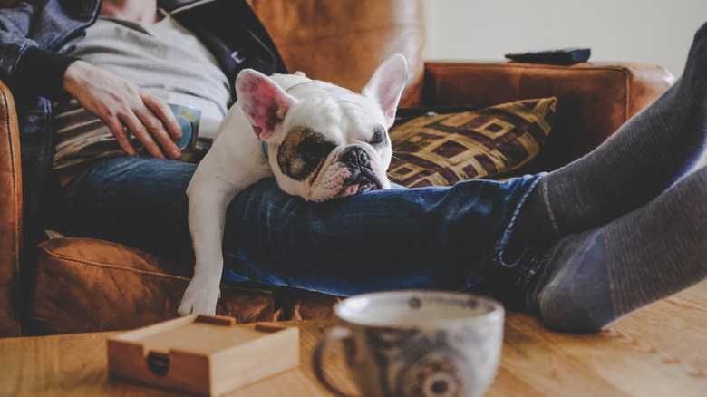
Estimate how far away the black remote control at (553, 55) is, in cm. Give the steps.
Edges: (506, 59), (591, 52)
Physical size across the view ≈ 22.3 cm
Apparent size = √((591 - 506)² + (59 - 52)²) = 85 px
Focal length ≈ 600 px
Depth = focal length × physical size / apparent size = 600 × 22.3 / 85 = 157.4 cm
